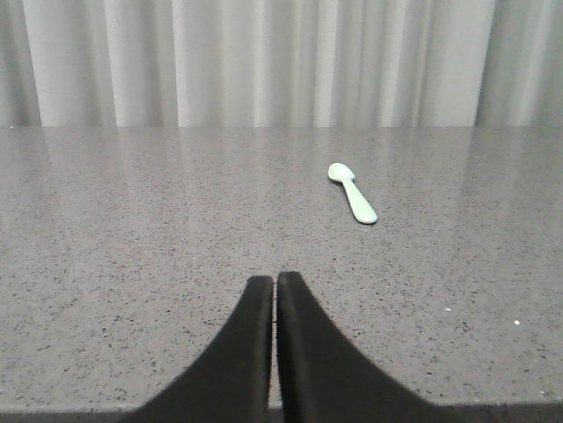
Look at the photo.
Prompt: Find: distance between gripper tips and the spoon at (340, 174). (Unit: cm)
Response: 44.4

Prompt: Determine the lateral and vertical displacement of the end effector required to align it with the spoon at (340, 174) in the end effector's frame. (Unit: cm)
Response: right 9.4 / down 10.8

